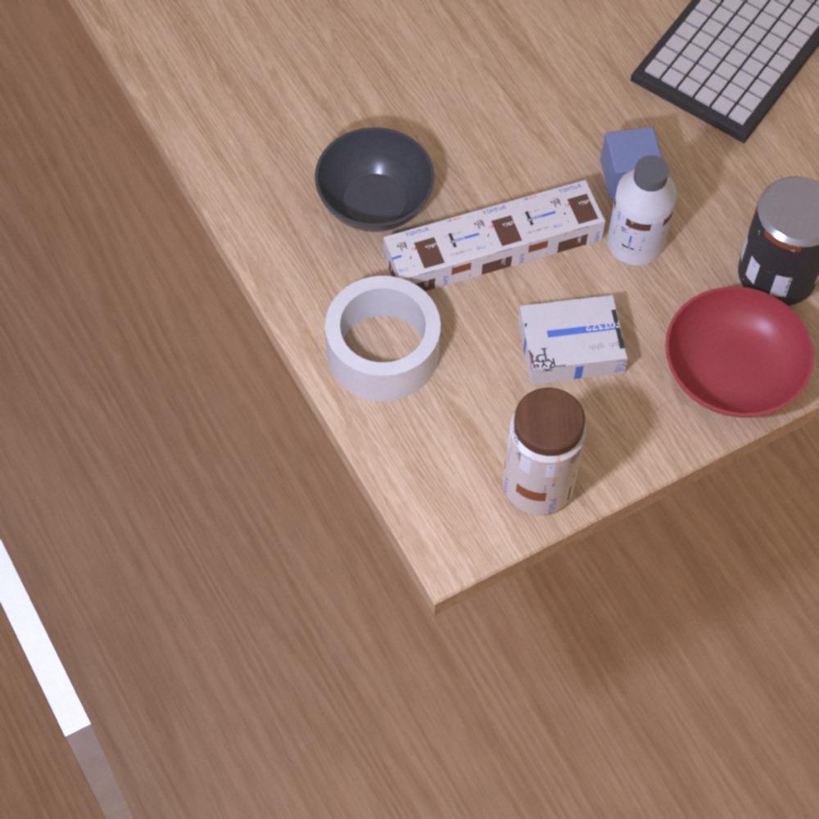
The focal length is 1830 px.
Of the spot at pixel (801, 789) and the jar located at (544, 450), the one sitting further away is the spot at pixel (801, 789).
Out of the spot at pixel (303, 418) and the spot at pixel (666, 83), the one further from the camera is the spot at pixel (303, 418).
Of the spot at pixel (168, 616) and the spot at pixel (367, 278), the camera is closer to the spot at pixel (367, 278).
